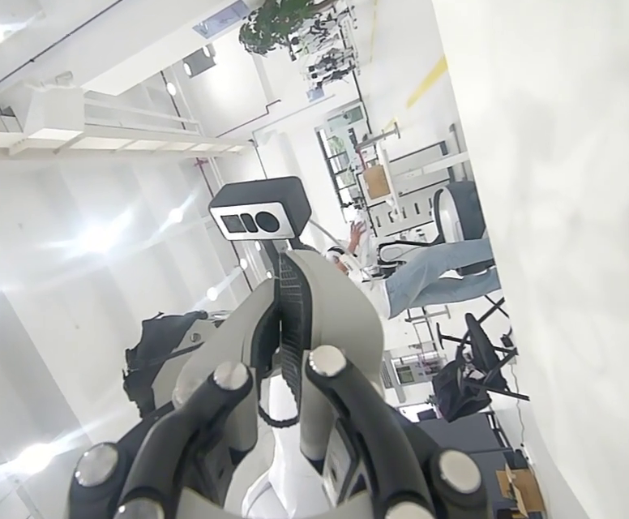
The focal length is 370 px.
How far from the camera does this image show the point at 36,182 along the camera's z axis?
4.289 metres

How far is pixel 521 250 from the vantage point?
31.0 cm

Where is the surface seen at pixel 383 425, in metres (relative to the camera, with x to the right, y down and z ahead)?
(0.014, 0.034, 0.075)

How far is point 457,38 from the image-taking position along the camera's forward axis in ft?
1.057

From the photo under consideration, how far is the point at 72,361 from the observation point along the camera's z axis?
13.253 ft

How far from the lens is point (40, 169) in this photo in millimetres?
4389

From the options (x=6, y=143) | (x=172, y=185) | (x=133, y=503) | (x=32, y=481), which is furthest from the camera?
(x=172, y=185)

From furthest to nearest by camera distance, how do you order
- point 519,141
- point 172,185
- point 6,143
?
point 172,185
point 6,143
point 519,141

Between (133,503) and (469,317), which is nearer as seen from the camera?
(133,503)

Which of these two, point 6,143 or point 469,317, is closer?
point 469,317

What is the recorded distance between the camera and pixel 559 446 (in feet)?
1.198

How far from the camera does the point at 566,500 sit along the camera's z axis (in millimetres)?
3001

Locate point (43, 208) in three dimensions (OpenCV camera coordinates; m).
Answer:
(-3.468, -0.640, 4.269)

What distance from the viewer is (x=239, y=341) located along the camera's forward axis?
0.096m

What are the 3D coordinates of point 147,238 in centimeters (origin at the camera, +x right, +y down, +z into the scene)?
(-264.0, -31.2, 539.9)

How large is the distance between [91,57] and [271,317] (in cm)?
570.1

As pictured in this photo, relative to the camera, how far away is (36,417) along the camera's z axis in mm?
3720

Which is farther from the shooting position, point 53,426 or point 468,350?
point 53,426

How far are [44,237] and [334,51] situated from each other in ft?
17.075

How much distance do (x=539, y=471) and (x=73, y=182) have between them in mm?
6313

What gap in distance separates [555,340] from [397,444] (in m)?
0.275

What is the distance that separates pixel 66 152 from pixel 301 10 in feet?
12.367

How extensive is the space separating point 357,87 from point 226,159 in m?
2.878
